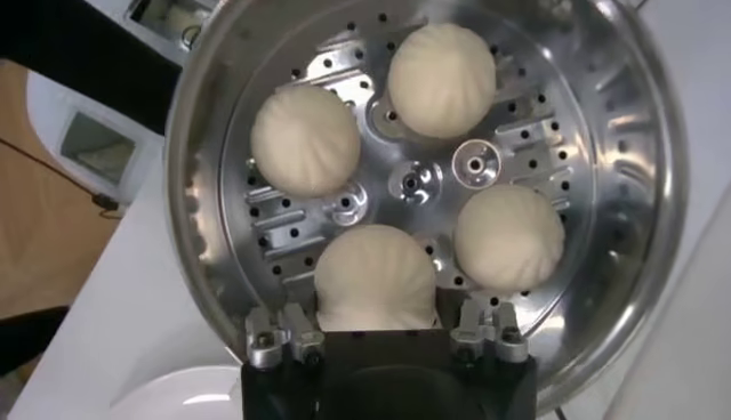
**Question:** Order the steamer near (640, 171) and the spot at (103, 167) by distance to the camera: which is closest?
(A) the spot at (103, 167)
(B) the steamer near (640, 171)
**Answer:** (B)

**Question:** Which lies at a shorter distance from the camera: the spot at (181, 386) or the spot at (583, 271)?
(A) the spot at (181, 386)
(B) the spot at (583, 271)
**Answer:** (B)

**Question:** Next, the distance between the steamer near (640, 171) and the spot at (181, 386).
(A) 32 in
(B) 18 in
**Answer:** (B)

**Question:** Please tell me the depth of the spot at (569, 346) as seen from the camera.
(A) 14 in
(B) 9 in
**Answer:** (B)

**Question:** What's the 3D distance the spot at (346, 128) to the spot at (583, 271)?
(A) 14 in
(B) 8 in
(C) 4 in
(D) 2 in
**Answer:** (B)

